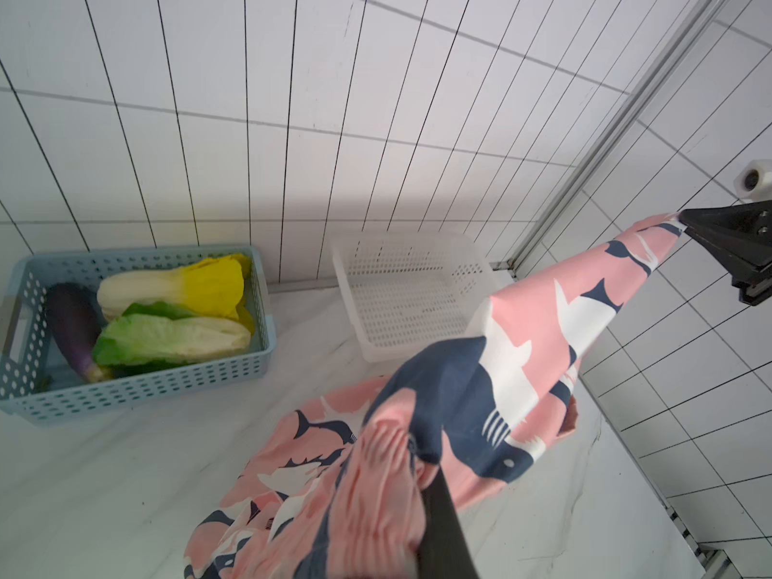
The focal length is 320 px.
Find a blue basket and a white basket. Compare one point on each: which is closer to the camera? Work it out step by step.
Blue basket: pixel (43, 401), depth ≈ 36.2 cm
White basket: pixel (416, 282), depth ≈ 78.6 cm
Compare the depths: 36.2 < 78.6
Closer: blue basket
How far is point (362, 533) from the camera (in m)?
0.063
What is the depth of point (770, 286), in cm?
27.6
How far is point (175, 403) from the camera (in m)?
0.468
